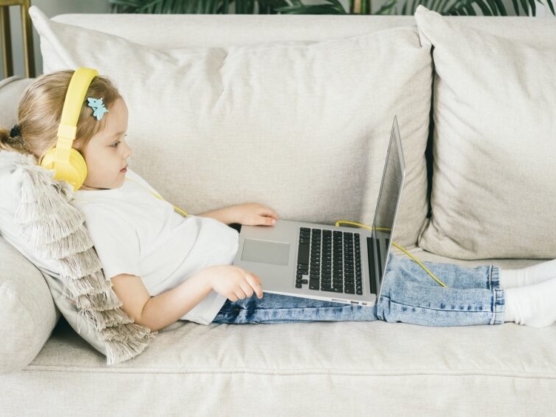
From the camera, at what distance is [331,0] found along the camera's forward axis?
227 cm

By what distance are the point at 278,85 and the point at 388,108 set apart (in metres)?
0.26

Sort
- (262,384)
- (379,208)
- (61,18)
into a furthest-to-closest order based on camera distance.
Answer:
(61,18) > (379,208) > (262,384)

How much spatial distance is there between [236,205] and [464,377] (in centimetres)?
64

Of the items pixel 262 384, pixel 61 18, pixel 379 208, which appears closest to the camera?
pixel 262 384

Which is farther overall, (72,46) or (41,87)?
(72,46)

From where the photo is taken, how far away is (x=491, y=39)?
150 centimetres

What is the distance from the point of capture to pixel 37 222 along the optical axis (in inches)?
41.1

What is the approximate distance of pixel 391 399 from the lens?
111 centimetres

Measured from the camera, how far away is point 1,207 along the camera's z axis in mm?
1105

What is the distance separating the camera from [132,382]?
3.57ft

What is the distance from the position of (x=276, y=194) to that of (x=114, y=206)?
0.42 m

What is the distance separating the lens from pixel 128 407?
3.59 ft

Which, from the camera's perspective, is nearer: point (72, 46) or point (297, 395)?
point (297, 395)

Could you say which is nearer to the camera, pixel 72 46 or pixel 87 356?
pixel 87 356

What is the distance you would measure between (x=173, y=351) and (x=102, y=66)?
709 millimetres

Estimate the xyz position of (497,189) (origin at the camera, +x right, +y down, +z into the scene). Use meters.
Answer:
(0.50, -0.04, 1.44)

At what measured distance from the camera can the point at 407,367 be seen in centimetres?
111

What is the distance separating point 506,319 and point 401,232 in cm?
36

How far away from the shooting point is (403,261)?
1.41 m

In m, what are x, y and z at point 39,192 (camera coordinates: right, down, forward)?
(-0.39, -0.03, 1.04)

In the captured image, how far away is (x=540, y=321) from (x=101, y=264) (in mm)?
846

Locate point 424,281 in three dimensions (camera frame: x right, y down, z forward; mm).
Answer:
(318, 157, 1365)
